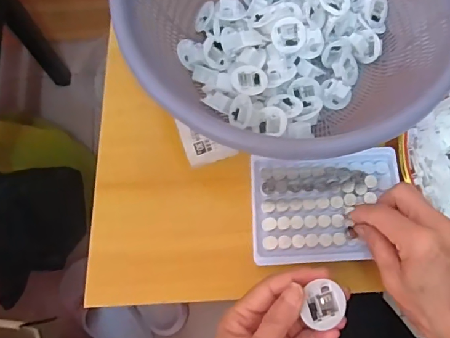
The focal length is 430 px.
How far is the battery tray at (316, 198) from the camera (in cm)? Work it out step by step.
Edges: (251, 181), (399, 181)
Actual size ≈ 12.8 cm
Size in the image = 399 - 251 = 148 px
Depth = focal length × actual size / size in the image = 430 × 12.8 / 148 = 37.2 cm
